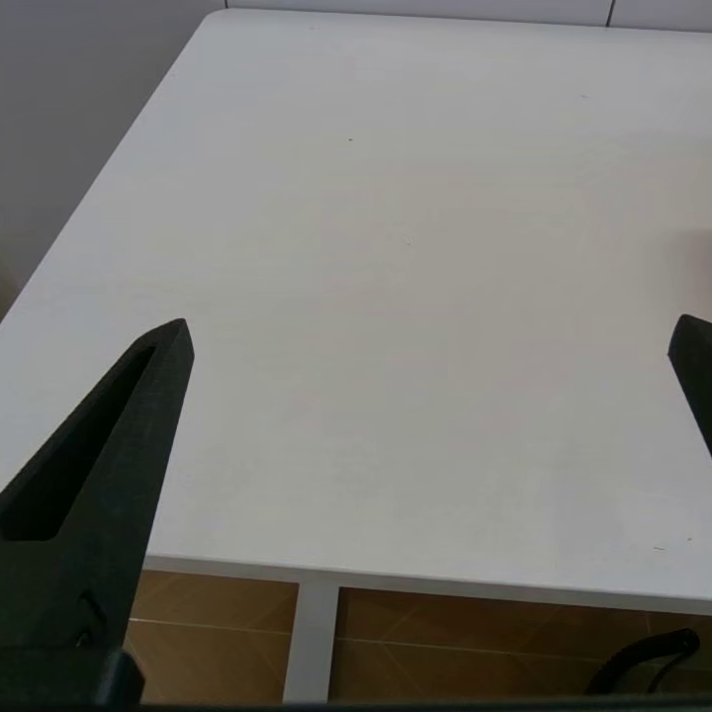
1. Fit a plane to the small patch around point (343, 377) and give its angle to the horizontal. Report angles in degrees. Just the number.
0
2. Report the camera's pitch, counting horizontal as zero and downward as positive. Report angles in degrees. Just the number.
49
